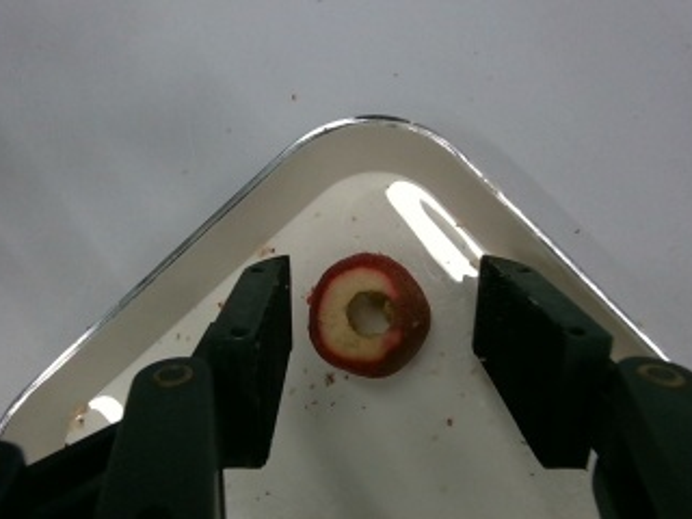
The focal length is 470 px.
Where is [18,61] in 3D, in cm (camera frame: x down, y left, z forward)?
(-6.8, 11.2, 15.8)

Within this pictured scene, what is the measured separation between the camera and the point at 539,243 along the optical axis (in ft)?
0.32

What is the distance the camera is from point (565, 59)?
12.8cm

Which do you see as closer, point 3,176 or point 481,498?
point 481,498

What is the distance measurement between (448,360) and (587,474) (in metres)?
0.04

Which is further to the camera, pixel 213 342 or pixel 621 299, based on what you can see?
pixel 621 299

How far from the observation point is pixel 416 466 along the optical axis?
11.8 cm

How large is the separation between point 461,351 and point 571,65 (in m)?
0.08

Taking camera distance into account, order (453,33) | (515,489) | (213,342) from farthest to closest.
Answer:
(453,33)
(515,489)
(213,342)

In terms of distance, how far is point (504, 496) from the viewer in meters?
0.11

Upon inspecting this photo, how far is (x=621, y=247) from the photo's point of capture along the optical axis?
119 mm

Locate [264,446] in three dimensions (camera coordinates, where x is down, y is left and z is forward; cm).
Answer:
(3.0, 1.3, 7.6)

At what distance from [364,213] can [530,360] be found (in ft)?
0.21

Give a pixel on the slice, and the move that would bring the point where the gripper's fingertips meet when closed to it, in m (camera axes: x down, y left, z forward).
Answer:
(368,316), offset (0.007, 0.003, -0.001)

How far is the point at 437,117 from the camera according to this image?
13.2 cm

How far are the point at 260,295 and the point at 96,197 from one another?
92 mm

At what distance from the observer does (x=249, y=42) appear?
14.5 centimetres

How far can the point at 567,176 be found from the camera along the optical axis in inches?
4.87
